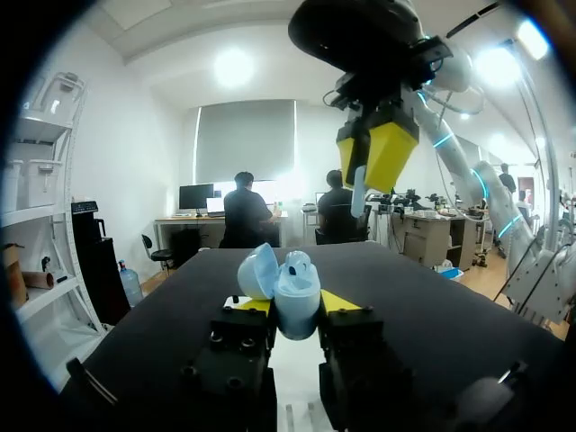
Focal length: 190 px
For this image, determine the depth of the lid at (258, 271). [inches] 3.8 in.
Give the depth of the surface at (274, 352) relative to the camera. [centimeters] 18.4 cm.
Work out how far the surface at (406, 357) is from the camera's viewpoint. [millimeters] 150 mm.
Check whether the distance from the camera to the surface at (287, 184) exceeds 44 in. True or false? True.
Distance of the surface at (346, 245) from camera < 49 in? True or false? True.
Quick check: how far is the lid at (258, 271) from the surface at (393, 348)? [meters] 0.207 m.
